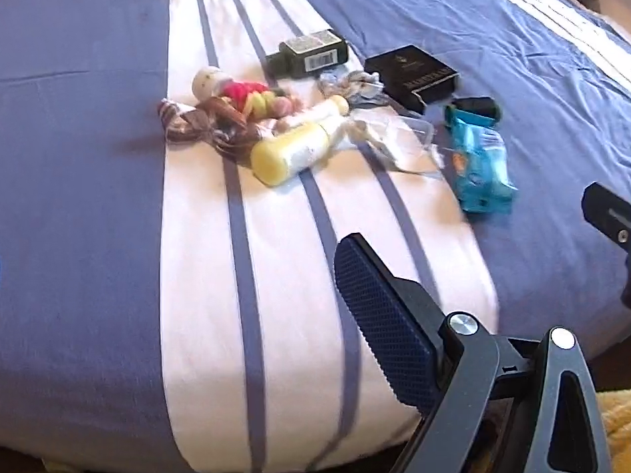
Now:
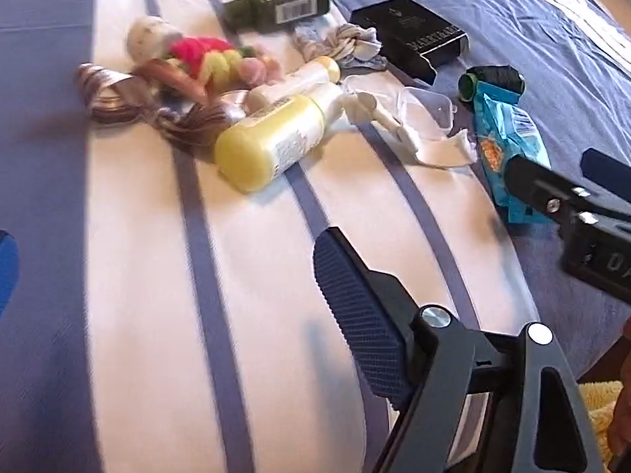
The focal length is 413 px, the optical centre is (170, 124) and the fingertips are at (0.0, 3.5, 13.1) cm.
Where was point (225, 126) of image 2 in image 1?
[257, 142]
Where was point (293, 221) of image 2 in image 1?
[301, 205]
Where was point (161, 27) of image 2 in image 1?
[217, 75]
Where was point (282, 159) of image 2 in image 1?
[295, 164]
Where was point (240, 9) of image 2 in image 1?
[278, 60]
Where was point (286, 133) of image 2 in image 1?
[298, 146]
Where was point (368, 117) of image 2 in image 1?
[363, 137]
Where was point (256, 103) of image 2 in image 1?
[282, 127]
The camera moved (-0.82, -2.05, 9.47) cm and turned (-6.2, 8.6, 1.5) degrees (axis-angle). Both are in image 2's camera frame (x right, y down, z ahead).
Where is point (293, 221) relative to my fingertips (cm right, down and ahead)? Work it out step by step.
Same point in image 1: (301, 205)
Lens distortion: small
Without the rotation = (301, 205) rotated by (6.2, -8.6, -1.5) degrees = (235, 155)
Parallax in y = 155 - 221 = -66 px
Pixels from centre = 155 - 124 = 31 px
Depth = (focal length * move down - pixels from centre * move ahead) / parallax = (413 * (-2.05) - 31 * 9.47) / (-66) = (-846.65 - 293.57) / (-66) = -1140.22 / (-66) = 17.3 cm
Right of the camera ~ 5.4 cm
Down from the camera ~ 4.3 cm
Offset = (right, down, depth) - fingertips = (5.4, 4.3, 17.3) - (0.0, 3.5, 13.1) = (5.4, 0.8, 4.2) cm
Would closing now pinch that exact spot? no
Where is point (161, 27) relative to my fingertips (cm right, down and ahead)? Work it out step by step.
Same point in image 1: (217, 75)
Lens distortion: small
Without the rotation = (217, 75) rotated by (6.2, -8.6, -1.5) degrees = (153, 29)
Parallax in x = 153 - 161 = -8 px, too small to triangulate
Depth ~ 24.3 cm
Right of the camera = (x - centre x) * depth / focal length = (161 - 170) * 24.3 / 413 = -0.5 cm
Down from the camera = (y - centre y) * depth / focal length = (27 - 124) * 24.3 / 413 = -5.7 cm
Offset = (right, down, depth) - fingertips = (-0.5, -5.7, 24.3) - (0.0, 3.5, 13.1) = (-0.5, -9.2, 11.2) cm
Would closing now pinch that exact spot? no
